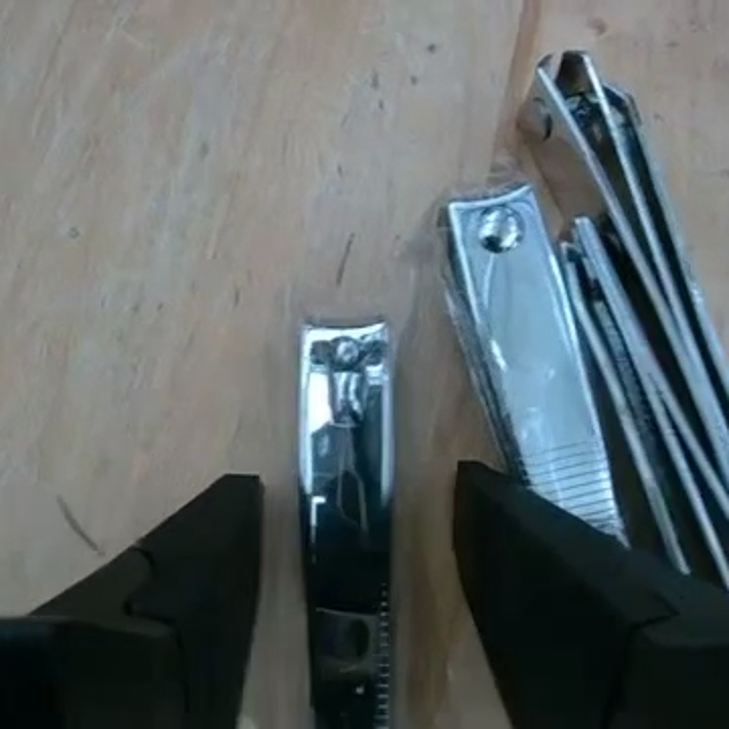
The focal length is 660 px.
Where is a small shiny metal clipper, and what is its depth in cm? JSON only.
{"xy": [347, 438], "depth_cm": 9.8}
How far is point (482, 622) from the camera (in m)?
0.094
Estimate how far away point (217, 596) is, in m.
0.072
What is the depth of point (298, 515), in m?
0.103
